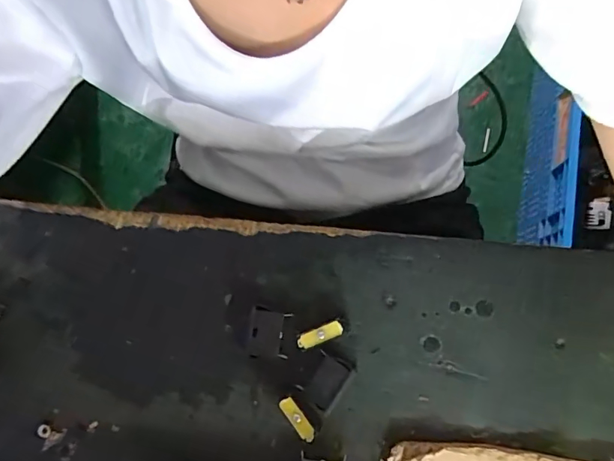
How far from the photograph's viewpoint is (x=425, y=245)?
322 mm

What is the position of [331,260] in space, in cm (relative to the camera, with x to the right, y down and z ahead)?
(1.8, 2.1, 32.6)

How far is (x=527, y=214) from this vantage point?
36.01 inches

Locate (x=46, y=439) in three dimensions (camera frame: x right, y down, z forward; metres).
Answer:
(-0.178, 0.144, 0.331)

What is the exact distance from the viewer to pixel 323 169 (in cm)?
43.6

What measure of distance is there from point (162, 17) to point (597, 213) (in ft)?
2.851

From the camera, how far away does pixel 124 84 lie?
350 millimetres

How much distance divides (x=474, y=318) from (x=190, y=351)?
0.201 meters

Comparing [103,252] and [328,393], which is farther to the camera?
[103,252]

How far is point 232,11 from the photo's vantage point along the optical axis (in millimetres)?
252

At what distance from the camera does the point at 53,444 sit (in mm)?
331

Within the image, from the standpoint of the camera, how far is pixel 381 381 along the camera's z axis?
0.316 meters

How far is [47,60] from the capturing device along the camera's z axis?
0.253 metres

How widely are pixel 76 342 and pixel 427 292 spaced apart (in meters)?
0.253

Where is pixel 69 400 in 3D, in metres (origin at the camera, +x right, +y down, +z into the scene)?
(-0.165, 0.119, 0.334)

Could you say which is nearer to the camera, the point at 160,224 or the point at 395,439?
the point at 395,439

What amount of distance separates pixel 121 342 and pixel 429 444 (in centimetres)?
22.5

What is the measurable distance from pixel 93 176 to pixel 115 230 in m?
0.191

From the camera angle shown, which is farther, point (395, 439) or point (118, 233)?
point (118, 233)

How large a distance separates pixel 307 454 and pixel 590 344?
0.205 meters

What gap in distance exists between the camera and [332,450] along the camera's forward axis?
0.311 m
